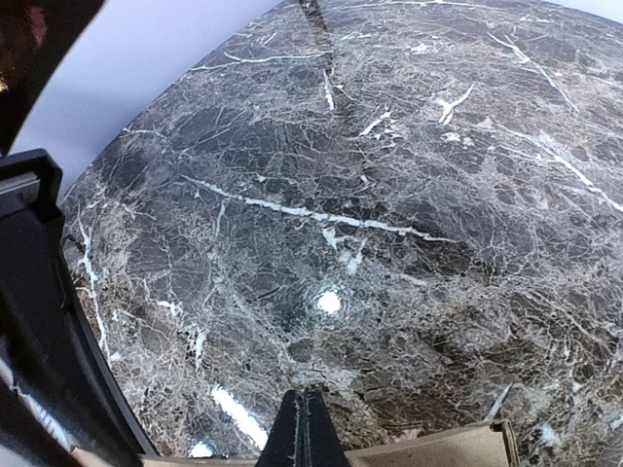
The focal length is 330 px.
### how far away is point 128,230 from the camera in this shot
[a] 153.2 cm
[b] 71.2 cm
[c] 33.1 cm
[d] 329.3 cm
c

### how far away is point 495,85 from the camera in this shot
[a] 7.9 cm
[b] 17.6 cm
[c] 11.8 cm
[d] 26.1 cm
d

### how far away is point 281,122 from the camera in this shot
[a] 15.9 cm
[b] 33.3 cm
b

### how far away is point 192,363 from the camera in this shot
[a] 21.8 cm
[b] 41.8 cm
a

